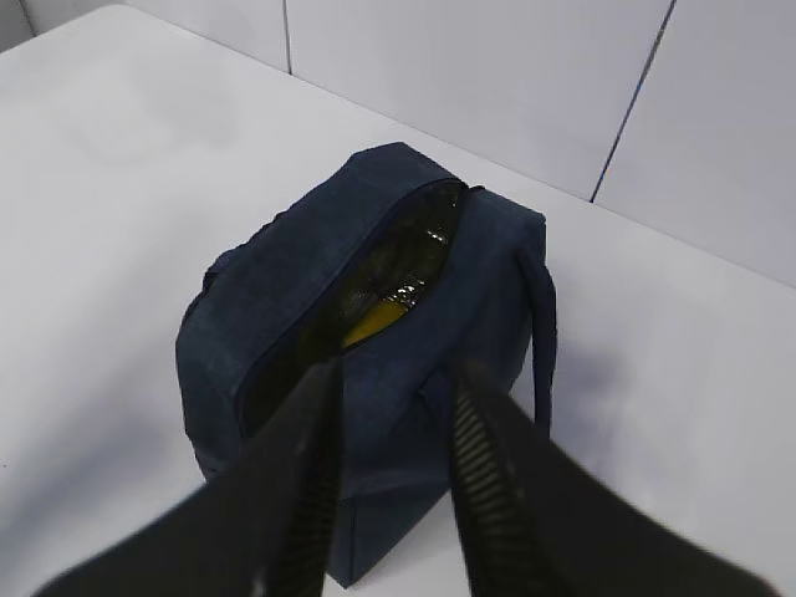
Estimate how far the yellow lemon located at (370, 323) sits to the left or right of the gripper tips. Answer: Approximately 1.0 centimeters left.
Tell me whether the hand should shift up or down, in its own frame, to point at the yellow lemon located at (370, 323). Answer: Move down.
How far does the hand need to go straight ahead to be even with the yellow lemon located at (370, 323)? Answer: Approximately 18.2 centimeters.
